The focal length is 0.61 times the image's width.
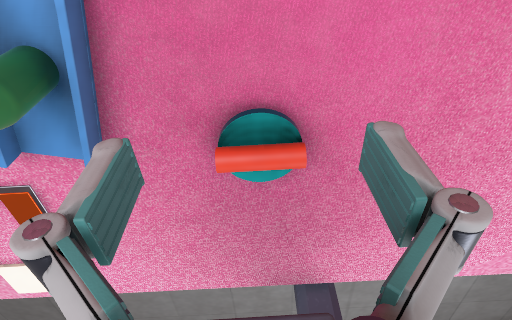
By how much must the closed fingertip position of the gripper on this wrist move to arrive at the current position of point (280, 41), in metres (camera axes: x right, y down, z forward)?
(0.031, -0.136, 0.235)

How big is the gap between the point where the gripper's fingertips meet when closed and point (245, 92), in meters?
0.287

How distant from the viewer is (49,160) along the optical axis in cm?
47.0

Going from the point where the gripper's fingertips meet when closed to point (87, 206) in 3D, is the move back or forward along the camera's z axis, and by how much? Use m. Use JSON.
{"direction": "back", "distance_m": 0.038}

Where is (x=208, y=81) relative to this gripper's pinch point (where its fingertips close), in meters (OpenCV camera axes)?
(-0.057, -0.096, 0.264)

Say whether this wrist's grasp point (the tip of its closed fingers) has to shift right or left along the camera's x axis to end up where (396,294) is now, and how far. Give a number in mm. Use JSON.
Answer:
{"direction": "right", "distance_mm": 35}

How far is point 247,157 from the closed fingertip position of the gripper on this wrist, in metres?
0.280

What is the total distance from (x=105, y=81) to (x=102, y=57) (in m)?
0.031

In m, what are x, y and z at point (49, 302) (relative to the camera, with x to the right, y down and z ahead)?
(-1.373, 0.948, 2.110)

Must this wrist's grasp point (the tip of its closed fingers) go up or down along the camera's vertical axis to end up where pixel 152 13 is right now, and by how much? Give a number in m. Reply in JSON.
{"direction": "up", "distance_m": 0.158}

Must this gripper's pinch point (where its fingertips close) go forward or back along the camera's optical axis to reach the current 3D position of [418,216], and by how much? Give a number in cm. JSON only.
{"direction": "back", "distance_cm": 3.8}

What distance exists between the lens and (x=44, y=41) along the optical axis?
14.08 inches

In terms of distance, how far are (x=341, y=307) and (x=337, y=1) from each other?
231.1 centimetres

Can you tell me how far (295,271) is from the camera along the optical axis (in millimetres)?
662

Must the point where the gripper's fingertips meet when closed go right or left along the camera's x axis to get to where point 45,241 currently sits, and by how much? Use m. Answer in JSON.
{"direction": "left", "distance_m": 0.055}

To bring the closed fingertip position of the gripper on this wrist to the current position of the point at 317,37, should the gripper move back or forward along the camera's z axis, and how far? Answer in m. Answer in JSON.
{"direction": "forward", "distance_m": 0.234}

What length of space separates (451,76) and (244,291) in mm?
1967

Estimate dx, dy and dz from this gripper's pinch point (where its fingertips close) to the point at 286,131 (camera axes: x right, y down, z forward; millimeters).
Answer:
(44, -35, 293)

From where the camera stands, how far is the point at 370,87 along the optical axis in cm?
41.0

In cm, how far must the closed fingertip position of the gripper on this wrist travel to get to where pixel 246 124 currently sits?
28.9
